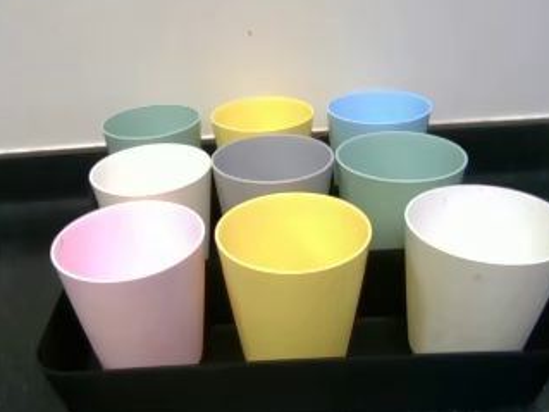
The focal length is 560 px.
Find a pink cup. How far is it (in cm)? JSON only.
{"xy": [126, 252], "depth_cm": 30.6}
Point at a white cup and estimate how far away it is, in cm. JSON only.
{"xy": [489, 235], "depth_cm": 28.6}
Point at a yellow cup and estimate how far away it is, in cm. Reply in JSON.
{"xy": [295, 237], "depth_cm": 29.9}
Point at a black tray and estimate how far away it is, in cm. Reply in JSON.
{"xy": [386, 378], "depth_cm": 26.6}
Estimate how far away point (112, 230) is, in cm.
30.1
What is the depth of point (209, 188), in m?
0.35
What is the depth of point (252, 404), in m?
0.28
